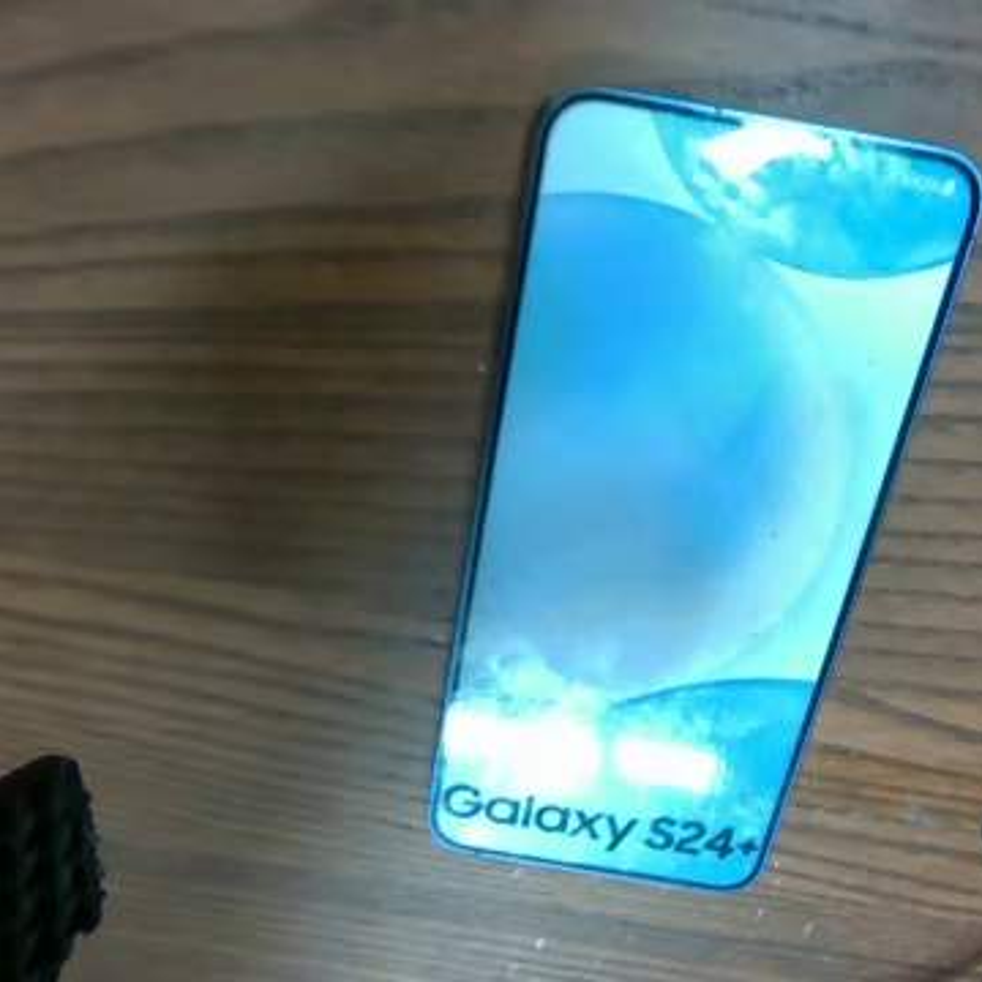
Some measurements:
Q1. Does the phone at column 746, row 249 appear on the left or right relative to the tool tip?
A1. right

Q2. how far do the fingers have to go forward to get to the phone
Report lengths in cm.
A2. 8.1 centimetres

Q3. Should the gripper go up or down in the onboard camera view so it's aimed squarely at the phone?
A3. up

